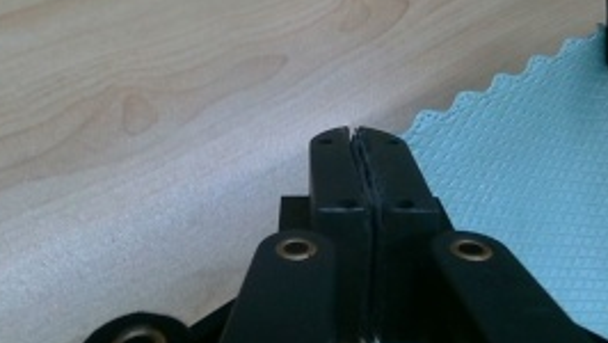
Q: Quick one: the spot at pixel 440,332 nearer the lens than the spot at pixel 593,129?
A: Yes.
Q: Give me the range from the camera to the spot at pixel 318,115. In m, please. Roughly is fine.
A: 0.18m.
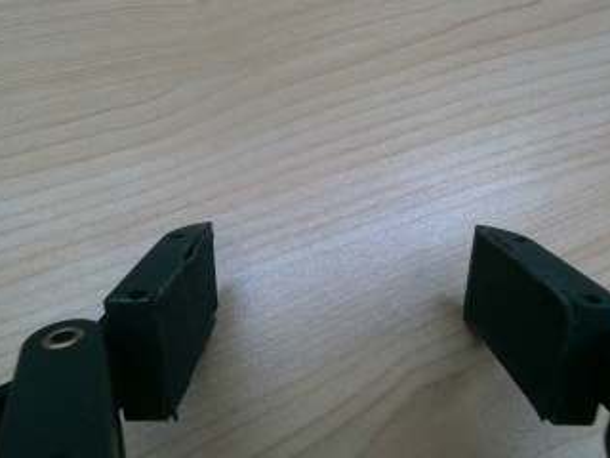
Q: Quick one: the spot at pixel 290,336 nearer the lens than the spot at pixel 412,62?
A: Yes.
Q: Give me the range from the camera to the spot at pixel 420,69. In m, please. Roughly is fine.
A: 0.15m.
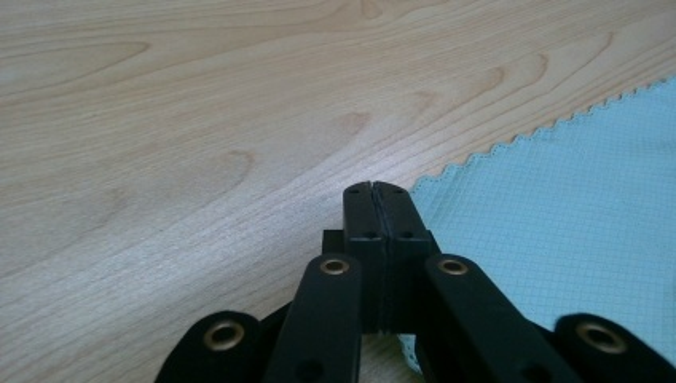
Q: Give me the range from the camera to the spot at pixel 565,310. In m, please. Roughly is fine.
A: 0.12m.
